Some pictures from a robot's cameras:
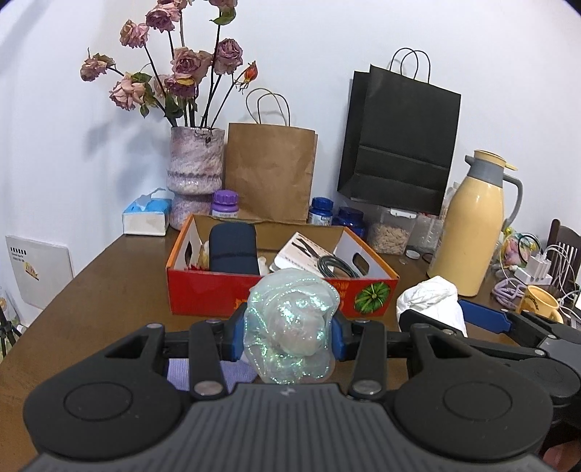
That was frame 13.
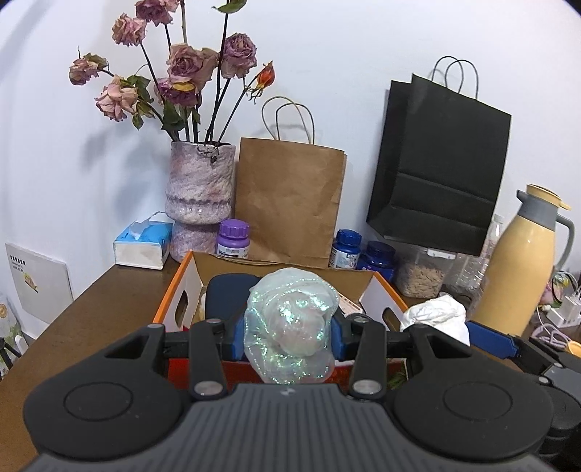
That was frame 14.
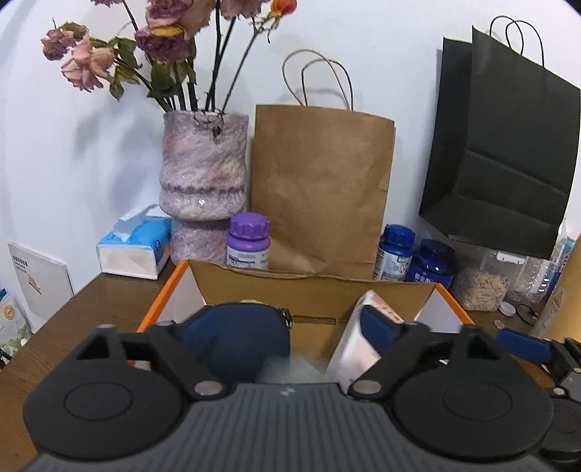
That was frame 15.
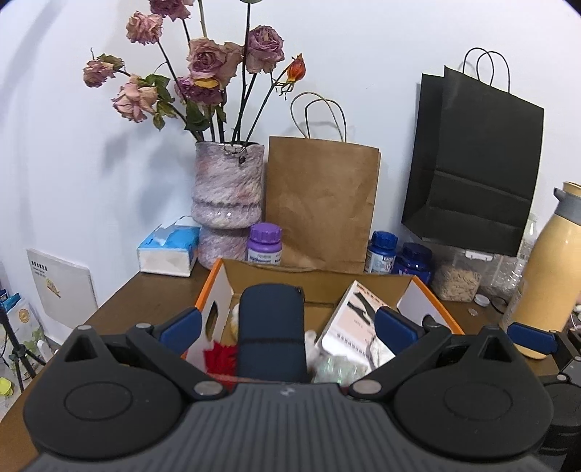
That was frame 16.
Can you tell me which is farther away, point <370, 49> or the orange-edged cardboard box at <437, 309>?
Looks like point <370, 49>.
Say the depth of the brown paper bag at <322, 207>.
479 mm or so.
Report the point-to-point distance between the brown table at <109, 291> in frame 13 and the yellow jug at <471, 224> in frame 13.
Roughly 667 mm.
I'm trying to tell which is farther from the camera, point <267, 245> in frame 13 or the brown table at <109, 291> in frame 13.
I think point <267, 245> in frame 13.
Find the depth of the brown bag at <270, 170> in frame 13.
598 mm.
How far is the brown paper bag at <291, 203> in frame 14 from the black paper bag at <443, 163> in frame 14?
Estimated: 308 mm.
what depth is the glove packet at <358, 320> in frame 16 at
I'd estimate 336 mm.
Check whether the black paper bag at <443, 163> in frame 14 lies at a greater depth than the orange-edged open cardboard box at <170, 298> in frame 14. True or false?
True
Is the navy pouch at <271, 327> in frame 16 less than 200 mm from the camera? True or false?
False
